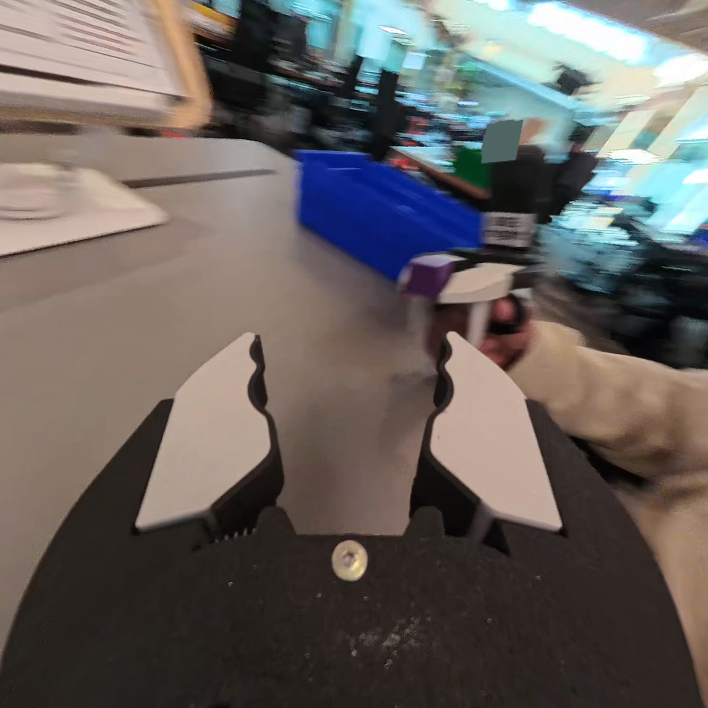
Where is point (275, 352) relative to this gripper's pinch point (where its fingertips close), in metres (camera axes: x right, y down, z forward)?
(-0.075, 0.008, 0.145)

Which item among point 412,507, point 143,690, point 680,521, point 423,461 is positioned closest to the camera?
point 143,690

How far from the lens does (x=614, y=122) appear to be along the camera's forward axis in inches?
184.78

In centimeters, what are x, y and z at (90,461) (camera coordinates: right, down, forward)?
(-15.9, 6.5, 18.0)

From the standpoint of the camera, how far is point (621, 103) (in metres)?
4.630

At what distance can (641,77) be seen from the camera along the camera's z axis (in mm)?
4482

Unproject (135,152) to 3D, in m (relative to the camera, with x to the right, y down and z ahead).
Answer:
(-0.365, -0.337, 0.497)

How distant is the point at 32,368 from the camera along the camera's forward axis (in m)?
0.207

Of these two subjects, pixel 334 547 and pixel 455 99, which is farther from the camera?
pixel 455 99

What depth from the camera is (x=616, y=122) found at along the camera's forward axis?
470.0 cm

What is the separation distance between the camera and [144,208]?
0.380 meters

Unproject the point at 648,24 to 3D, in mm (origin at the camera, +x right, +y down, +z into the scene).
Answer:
(4165, -4671, 4207)

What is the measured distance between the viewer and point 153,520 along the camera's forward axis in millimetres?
58

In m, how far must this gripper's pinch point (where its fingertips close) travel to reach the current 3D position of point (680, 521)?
0.381

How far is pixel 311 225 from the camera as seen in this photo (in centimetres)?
49.3

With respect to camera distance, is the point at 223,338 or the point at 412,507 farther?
the point at 223,338

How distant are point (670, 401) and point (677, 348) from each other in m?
2.879

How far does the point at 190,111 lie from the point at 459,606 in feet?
1.504

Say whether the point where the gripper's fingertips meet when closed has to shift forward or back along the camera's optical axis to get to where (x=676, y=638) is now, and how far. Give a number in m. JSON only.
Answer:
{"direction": "back", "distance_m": 0.099}

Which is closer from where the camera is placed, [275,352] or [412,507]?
[412,507]

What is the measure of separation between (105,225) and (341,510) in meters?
0.391

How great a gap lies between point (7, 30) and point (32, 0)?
3.3 cm

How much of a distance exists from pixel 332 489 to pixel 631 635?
18.7cm

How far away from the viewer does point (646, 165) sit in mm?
4386

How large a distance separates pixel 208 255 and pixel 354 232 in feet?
0.693

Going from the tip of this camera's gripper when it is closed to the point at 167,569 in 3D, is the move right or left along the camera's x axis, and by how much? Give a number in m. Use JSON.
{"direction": "left", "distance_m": 0.031}

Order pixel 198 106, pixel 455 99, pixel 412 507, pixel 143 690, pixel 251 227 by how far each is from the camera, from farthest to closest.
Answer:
pixel 455 99, pixel 251 227, pixel 198 106, pixel 412 507, pixel 143 690
